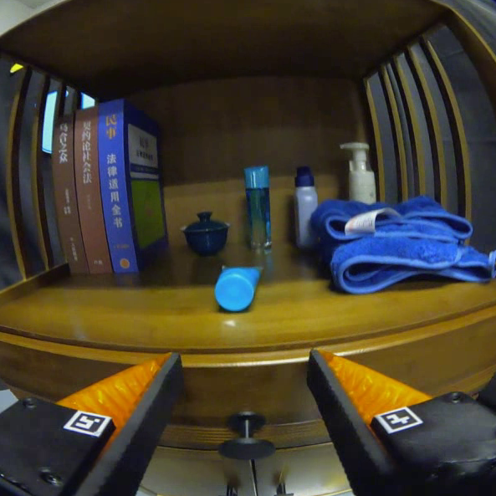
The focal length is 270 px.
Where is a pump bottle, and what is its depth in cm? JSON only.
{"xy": [360, 173], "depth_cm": 40.6}
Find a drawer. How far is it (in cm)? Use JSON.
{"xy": [246, 401], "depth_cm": 14.7}
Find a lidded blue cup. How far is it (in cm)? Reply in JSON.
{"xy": [206, 234], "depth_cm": 38.5}
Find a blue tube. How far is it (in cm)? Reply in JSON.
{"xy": [237, 288], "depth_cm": 21.4}
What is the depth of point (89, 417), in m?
0.064
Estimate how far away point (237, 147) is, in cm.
46.2
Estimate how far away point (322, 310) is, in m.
0.204
